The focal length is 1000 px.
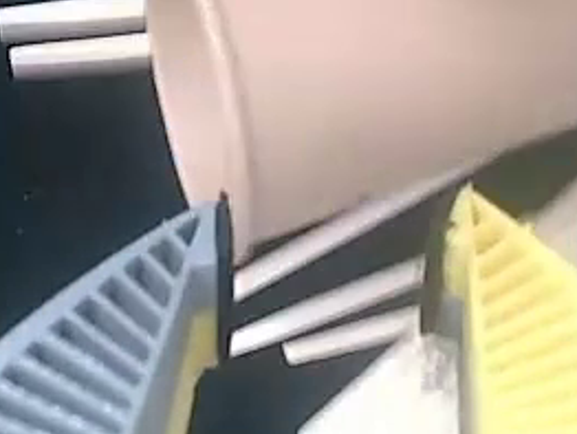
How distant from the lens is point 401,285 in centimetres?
25.3

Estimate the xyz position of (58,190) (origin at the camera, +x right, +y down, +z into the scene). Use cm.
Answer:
(-5.4, -0.6, 23.9)

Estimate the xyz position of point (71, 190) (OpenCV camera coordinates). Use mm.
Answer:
(-51, -6, 239)

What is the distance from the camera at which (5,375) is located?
0.101 meters

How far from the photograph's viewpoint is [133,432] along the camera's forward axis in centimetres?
9.6

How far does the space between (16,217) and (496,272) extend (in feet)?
0.477

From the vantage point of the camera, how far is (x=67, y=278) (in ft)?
0.786

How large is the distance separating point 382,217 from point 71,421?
163 mm

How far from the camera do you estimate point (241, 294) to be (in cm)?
24.8

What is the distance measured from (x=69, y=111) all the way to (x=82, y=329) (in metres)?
0.143

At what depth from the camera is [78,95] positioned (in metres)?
0.243

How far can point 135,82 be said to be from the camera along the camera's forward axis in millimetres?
246

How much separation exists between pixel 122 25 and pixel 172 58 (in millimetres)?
26

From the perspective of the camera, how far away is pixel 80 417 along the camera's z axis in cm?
9.7

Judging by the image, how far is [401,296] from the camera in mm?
254

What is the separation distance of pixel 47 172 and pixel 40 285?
0.085 feet

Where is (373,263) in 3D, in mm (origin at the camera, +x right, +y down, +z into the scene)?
(21, 11, 253)
